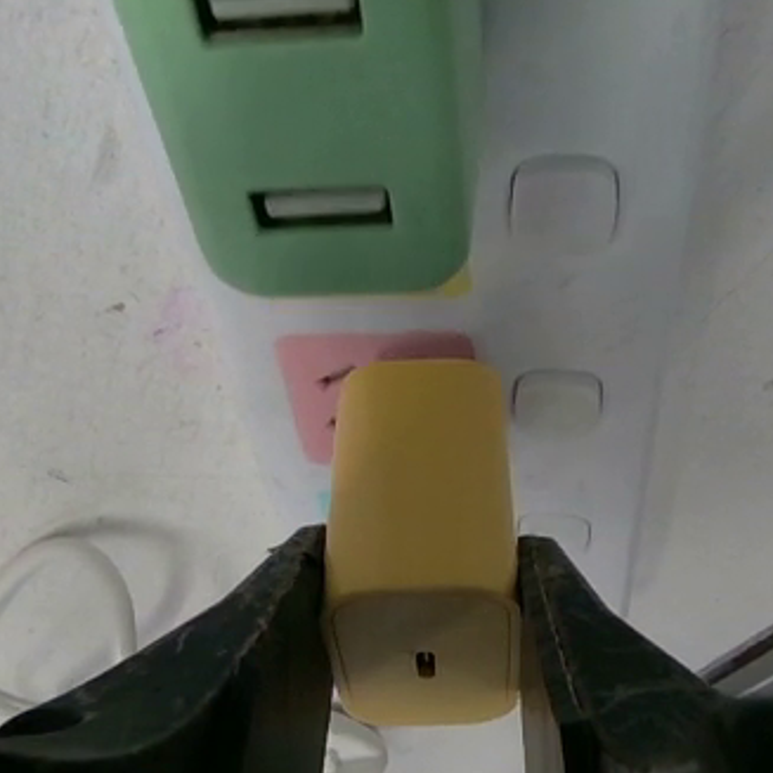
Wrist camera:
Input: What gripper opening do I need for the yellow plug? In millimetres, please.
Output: approximately 27 mm
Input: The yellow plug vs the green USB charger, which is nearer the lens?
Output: the green USB charger
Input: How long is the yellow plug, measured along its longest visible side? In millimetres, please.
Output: approximately 57 mm
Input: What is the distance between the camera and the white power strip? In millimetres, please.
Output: approximately 124 mm
